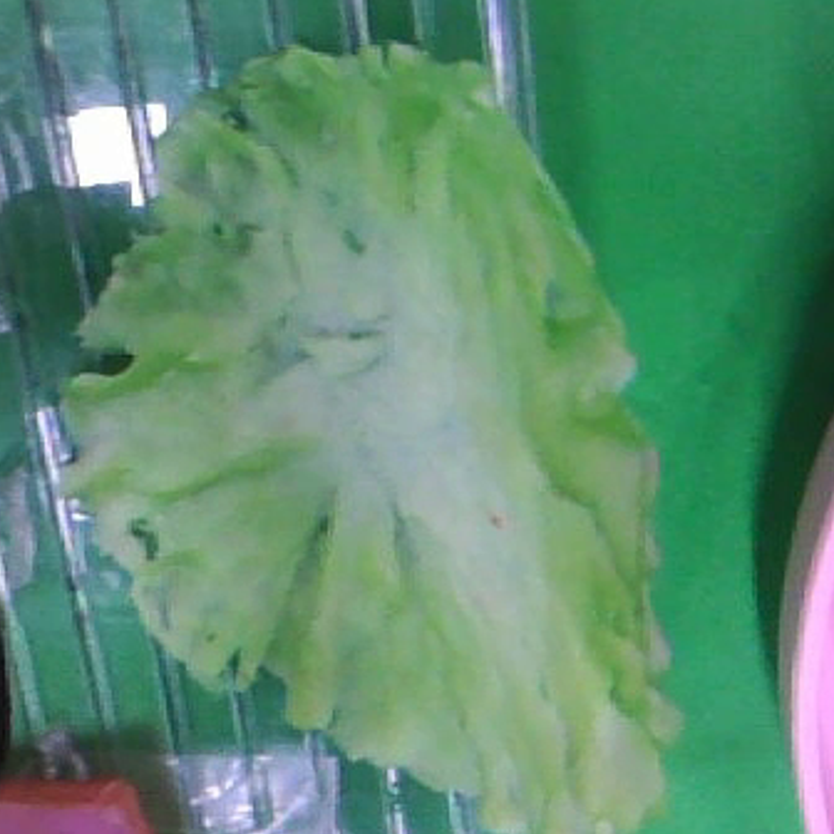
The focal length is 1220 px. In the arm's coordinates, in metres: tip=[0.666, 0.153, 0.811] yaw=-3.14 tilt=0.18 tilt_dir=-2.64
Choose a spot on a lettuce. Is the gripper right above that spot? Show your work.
Lettuce: pixel (366, 465)
Spot straight below the gripper: (427, 448)
Gap right in the image ~ -0.007 m
Gap up in the image ~ -0.007 m
Image right, in the arm's axes = (cos(yaw), sin(yaw)) = (cos(-3.14), sin(-3.14)) = (-1.000, -0.002)
Image up, in the arm's axes = (-sin(yaw), cos(yaw)) = (0.002, -1.000)
Move = gap right * image right + gap up * image up = -0.007 * (-1.000, -0.002) + (-0.007) * (0.002, -1.000) = (0.007, 0.007) m
Target = tip + move = (0.666, 0.153) + (0.007, 0.007) = (0.673, 0.160) m
Distance to move = sqrt(0.007**2 + 0.007**2) = 0.010 m
Lined up (within 0.02 m)? 0.010 < 0.02, so yes
